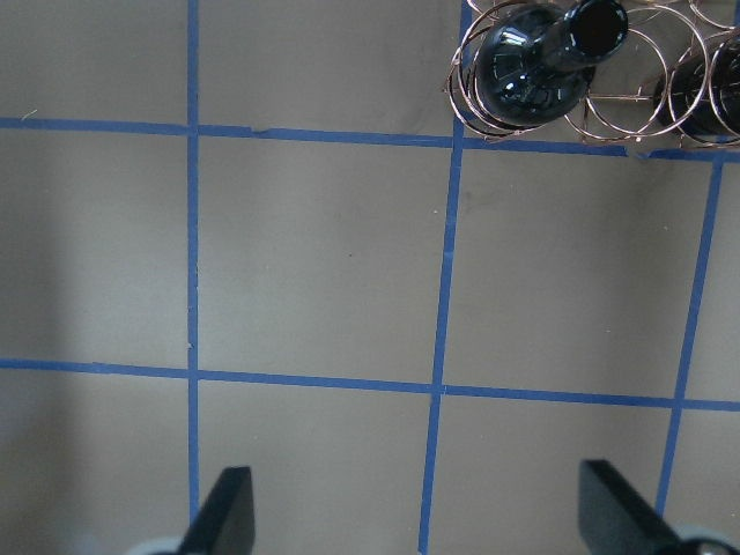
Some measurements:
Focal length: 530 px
the bottle seen at x=538, y=57 lateral side vs the fingertips	Right.
the bottle seen at x=538, y=57 vertical misalignment, end effector frame	16.3 cm up.
the bottle seen at x=538, y=57 forward separation from fingertips along the gripper's pointing direction	13.6 cm.
